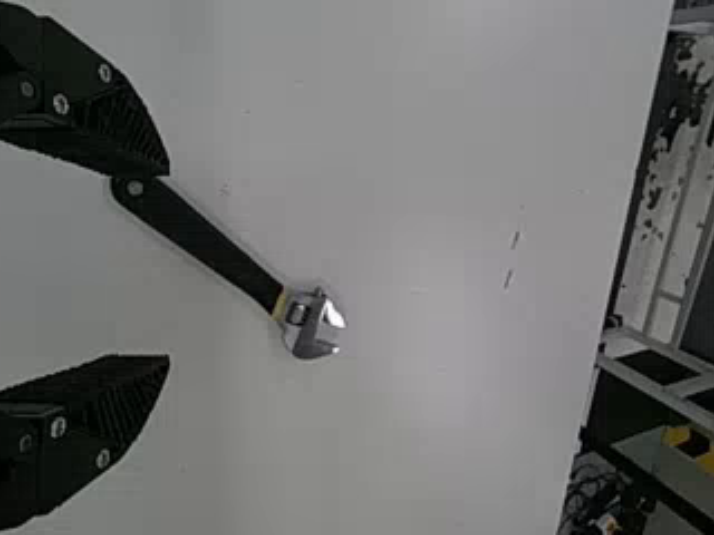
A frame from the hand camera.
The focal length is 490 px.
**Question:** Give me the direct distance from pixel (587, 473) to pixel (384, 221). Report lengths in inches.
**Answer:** 84.9 inches

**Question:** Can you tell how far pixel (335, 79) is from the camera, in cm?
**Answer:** 30.8 centimetres

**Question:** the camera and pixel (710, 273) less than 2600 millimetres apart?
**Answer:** yes

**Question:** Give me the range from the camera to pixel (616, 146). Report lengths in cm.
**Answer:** 43.9 centimetres

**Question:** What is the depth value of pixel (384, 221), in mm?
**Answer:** 360 millimetres

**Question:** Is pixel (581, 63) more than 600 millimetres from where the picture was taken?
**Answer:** no

